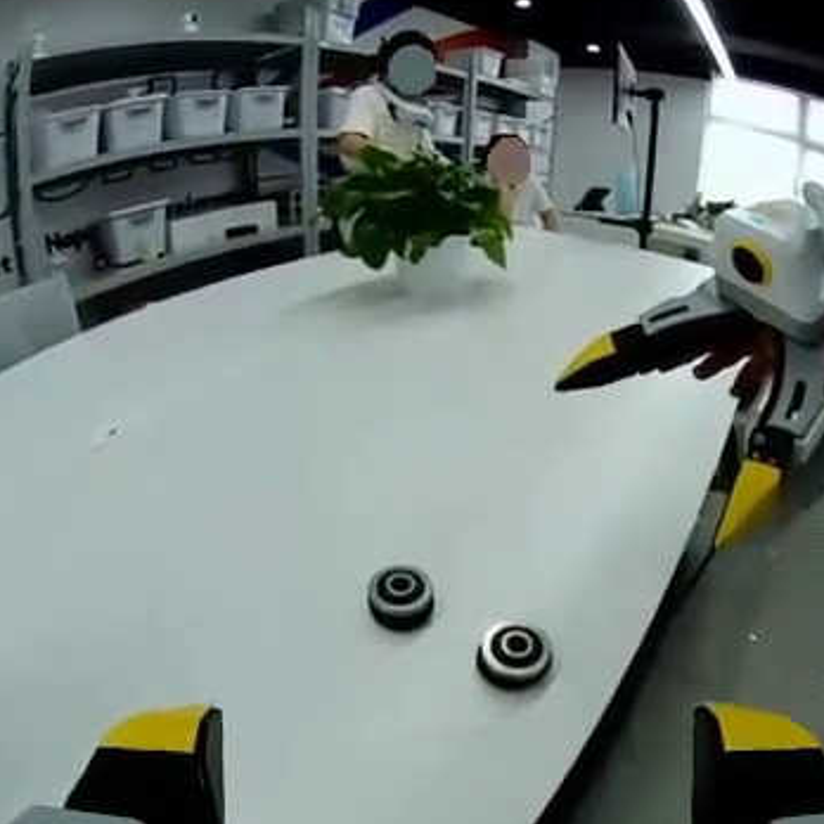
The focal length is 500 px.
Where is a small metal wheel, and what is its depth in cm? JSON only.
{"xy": [517, 652], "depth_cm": 28.0}
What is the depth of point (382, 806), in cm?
21.5
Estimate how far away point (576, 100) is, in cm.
424.7
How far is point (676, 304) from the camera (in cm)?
27.3
